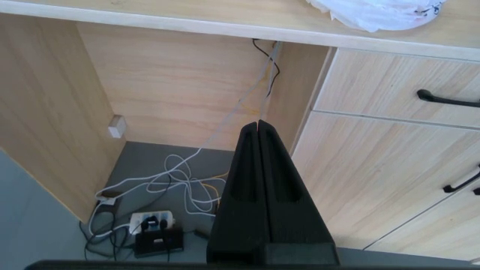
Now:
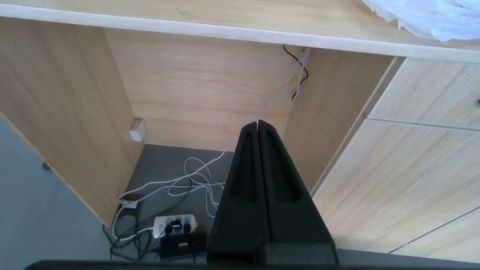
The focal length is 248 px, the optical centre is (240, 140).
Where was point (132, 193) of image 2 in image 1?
[110, 190]
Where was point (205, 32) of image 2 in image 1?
[136, 22]
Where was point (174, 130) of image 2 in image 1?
[154, 127]
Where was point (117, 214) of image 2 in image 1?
[94, 211]
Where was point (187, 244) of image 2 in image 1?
[162, 240]
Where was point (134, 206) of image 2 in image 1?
[112, 203]
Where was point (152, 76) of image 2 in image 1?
[128, 73]
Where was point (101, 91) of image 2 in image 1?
[74, 86]
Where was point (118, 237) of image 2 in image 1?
[94, 233]
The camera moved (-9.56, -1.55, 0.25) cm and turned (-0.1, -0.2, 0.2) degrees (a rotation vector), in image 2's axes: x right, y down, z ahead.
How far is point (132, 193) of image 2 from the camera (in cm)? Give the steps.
Same point in image 1: (110, 190)
Lens distortion: small
With the camera's turn undone = (110, 190) rotated by (0.1, 0.2, -0.2) degrees = (111, 190)
Shift in x = 111 - 132 = -21 px
Pixels from centre = 111 - 240 = -129 px
Depth = (focal length · move right - pixels from centre · move ahead) / shift = (248 · (-9.56) - (-129) · 0.25) / (-21) = (-2370.88 - (-32.25)) / (-21) = -2338.63 / (-21) = 111.4 cm
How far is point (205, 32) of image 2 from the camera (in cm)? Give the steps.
Same point in image 1: (136, 22)
Lens distortion: small
With the camera's turn undone = (136, 22) rotated by (0.1, 0.2, -0.2) degrees = (137, 22)
Shift in x = 137 - 205 = -68 px
Pixels from centre = 137 - 240 = -103 px
Depth = (focal length · move right - pixels from centre · move ahead) / shift = (248 · (-9.56) - (-103) · 0.25) / (-68) = (-2370.88 - (-25.75)) / (-68) = -2345.13 / (-68) = 34.5 cm
